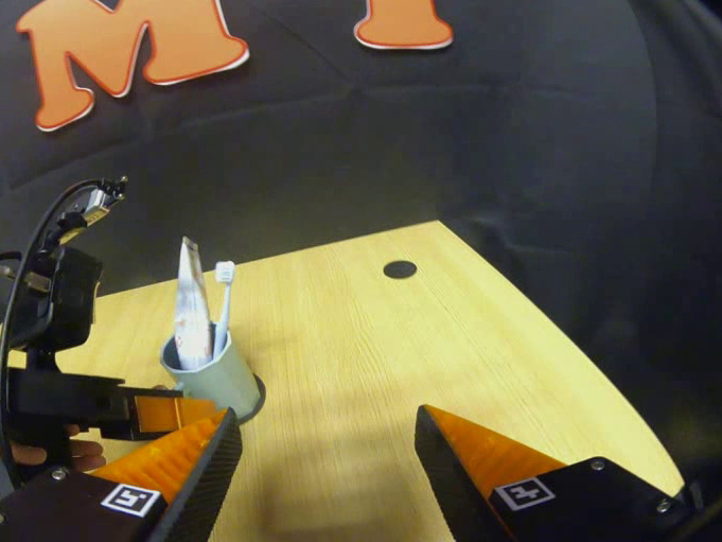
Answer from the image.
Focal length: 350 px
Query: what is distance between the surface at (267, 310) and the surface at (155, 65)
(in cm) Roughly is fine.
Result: Roughly 44 cm
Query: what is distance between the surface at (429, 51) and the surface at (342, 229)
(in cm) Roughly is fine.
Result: Roughly 37 cm
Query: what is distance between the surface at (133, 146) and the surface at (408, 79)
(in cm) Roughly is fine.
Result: Roughly 43 cm
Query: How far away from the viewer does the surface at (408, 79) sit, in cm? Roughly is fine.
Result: Roughly 43 cm
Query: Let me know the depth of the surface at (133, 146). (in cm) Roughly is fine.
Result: Roughly 40 cm
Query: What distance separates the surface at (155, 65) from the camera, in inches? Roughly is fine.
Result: Roughly 13 in
